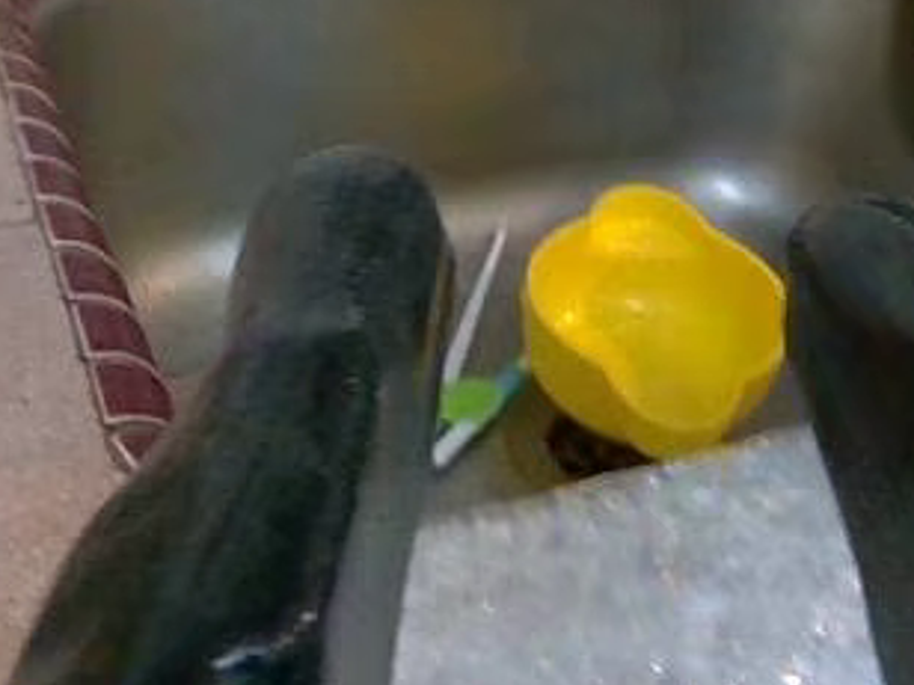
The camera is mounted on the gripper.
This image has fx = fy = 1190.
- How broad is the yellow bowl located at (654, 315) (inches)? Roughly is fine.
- 4 in
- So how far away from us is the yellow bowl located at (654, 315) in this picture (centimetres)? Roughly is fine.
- 48 cm
